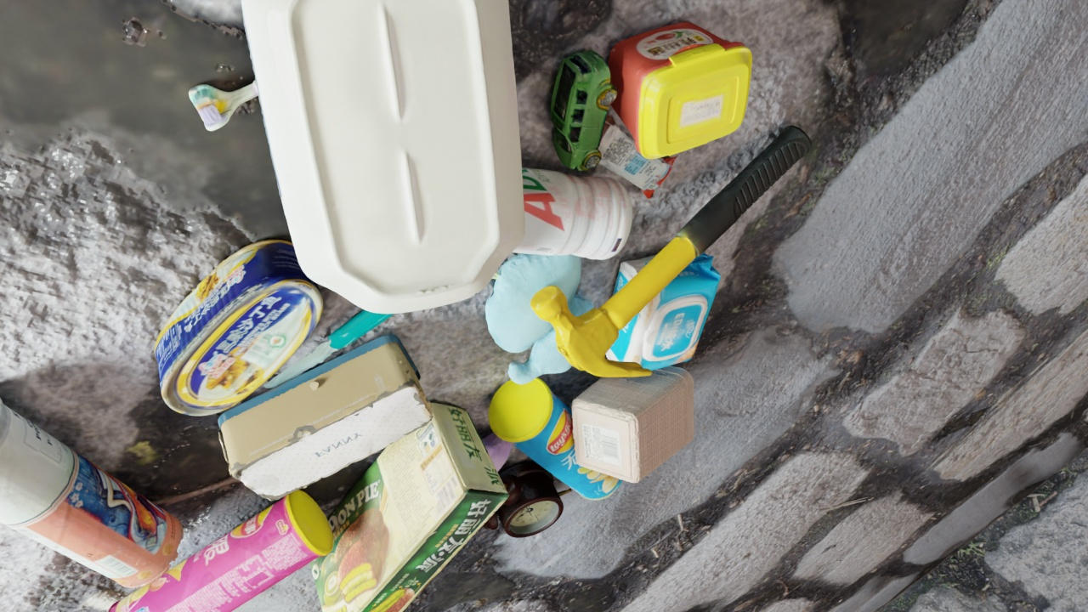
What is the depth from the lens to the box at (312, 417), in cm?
67.9
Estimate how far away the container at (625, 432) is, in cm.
81.5
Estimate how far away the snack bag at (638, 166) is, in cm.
65.3
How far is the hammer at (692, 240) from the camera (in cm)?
69.6
